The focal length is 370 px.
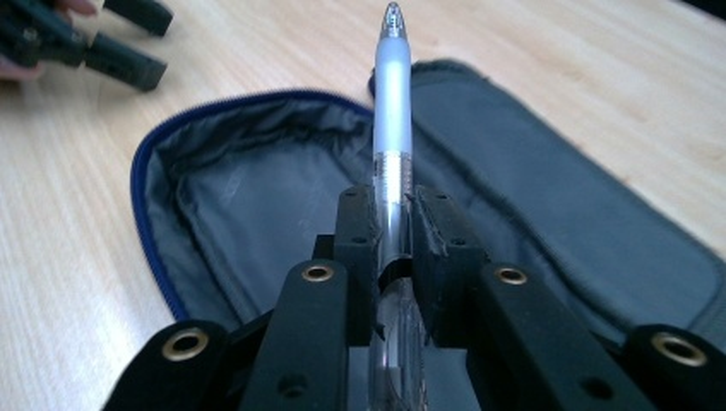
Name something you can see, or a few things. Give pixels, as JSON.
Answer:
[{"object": "grey grip", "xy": [392, 110]}]

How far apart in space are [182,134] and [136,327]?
93 millimetres

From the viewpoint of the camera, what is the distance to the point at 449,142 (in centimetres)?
18.4

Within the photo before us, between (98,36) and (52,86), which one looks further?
(52,86)

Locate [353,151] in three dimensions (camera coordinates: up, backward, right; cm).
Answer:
(3.1, -21.2, -0.4)

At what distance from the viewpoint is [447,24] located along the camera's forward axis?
0.304 m

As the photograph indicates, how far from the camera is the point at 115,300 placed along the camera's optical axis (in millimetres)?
169

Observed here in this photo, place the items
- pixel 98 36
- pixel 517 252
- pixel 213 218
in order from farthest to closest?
1. pixel 98 36
2. pixel 213 218
3. pixel 517 252

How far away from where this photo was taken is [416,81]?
0.726ft

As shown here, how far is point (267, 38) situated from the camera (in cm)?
28.6

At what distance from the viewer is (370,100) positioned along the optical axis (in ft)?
0.832

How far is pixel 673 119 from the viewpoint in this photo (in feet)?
0.835

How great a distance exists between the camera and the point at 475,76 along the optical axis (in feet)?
0.825

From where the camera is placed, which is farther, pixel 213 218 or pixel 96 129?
pixel 96 129

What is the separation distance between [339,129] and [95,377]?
16.1cm

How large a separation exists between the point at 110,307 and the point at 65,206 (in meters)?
0.068

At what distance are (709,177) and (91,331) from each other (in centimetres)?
34.7

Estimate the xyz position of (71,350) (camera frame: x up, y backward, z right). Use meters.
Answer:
(-0.061, -0.157, -0.124)
